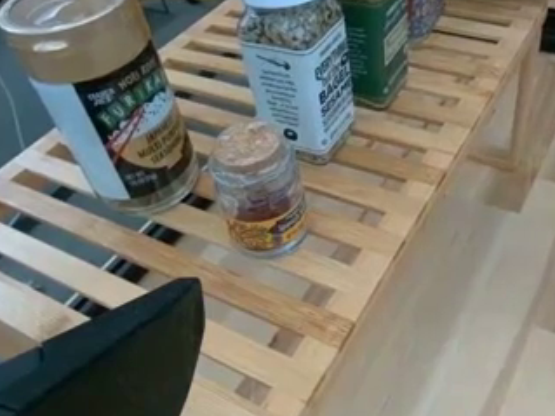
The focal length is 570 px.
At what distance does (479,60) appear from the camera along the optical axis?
38.3cm

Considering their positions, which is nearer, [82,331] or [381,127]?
[82,331]

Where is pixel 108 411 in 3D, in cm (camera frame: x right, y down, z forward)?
(-2.1, 2.6, 7.4)

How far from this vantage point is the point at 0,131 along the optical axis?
2.100m

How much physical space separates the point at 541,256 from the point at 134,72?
14.85 inches

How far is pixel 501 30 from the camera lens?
40.7 cm

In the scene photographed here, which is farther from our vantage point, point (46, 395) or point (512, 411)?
point (512, 411)

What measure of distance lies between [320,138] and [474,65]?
144 mm

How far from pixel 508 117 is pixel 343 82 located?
38.5cm

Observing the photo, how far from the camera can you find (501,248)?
19.19 inches

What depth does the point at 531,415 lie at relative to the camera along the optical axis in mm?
379

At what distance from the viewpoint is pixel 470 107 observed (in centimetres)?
34.8

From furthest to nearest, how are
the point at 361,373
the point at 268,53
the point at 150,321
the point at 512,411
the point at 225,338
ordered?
1. the point at 361,373
2. the point at 512,411
3. the point at 268,53
4. the point at 225,338
5. the point at 150,321

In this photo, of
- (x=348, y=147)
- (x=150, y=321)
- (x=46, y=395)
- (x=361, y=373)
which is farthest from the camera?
(x=361, y=373)

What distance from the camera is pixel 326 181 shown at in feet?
1.045

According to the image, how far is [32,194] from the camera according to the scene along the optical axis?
35.0 centimetres

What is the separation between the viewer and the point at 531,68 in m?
0.468

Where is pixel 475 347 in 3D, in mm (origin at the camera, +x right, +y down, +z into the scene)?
(156, 109, 425)

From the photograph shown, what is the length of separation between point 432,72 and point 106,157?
0.223m

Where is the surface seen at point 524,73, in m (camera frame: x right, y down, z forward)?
(0.217, -0.118, 0.472)

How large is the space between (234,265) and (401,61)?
0.546ft

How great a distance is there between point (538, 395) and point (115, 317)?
1.271 feet

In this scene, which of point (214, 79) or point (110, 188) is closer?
point (110, 188)
